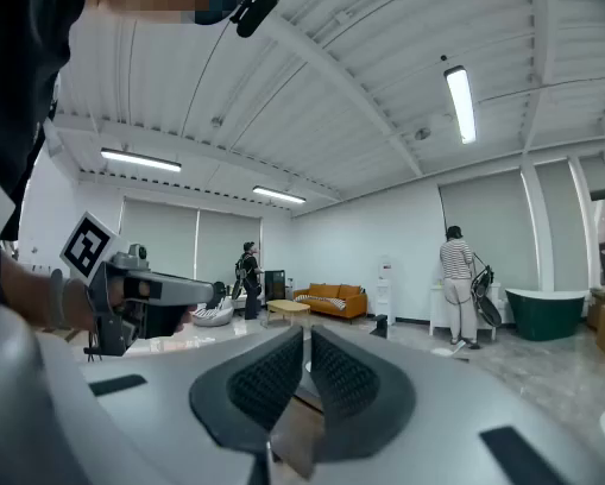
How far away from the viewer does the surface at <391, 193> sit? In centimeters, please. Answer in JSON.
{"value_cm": 336.8}
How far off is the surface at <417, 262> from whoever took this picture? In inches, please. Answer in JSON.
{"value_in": 114.6}
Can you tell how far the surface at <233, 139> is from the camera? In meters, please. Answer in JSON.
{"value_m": 2.215}
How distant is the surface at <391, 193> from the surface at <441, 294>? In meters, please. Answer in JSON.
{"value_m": 2.155}
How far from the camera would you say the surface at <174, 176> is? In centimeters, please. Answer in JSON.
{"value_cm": 310.5}
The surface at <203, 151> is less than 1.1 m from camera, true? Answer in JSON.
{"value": false}
